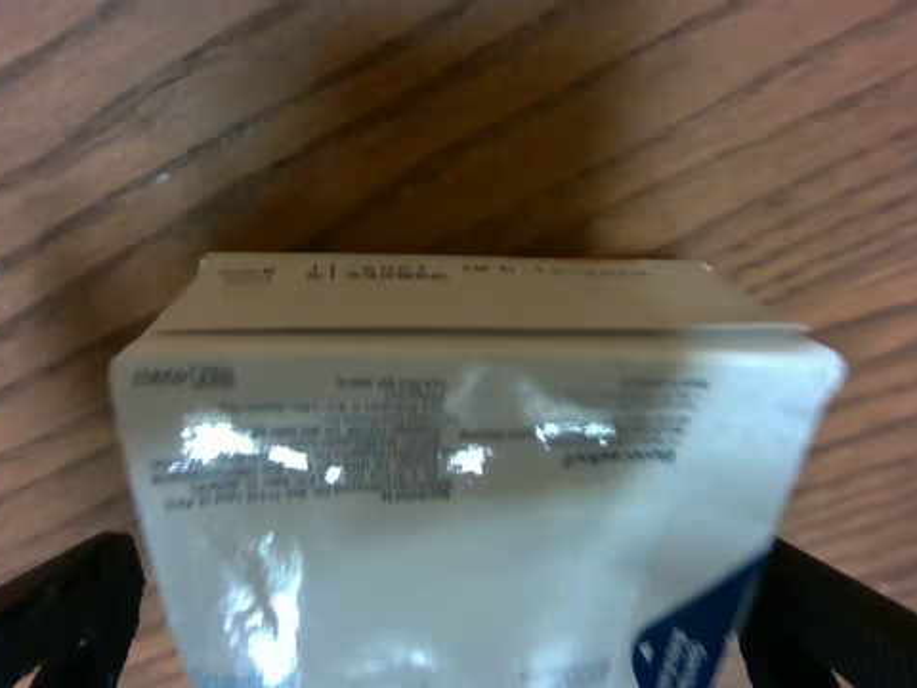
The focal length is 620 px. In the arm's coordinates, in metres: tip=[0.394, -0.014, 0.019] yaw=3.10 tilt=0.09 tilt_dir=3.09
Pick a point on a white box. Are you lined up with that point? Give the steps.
White box: pixel (463, 448)
Going straight down, the gripper lands at: (424, 568)
Offset right in the image ≈ 0.003 m
Offset up in the image ≈ 0.029 m
Image right, in the arm's axes = (cos(yaw), sin(yaw)) = (cos(3.10), sin(3.10)) = (-0.999, 0.042)
Image up, in the arm's axes = (-sin(yaw), cos(yaw)) = (-0.042, -0.999)
Move = offset right * image right + offset up * image up = 0.003 * (-0.999, 0.042) + 0.029 * (-0.042, -0.999) = (-0.004, -0.029) m
Target = tip + move = (0.394, -0.014) + (-0.004, -0.029) = (0.390, -0.043) m
Distance to move = sqrt((-0.004)^2 + (-0.029)^2) = 0.029 m
Lined up (within 0.02 m)? 0.029 >= 0.02, so no
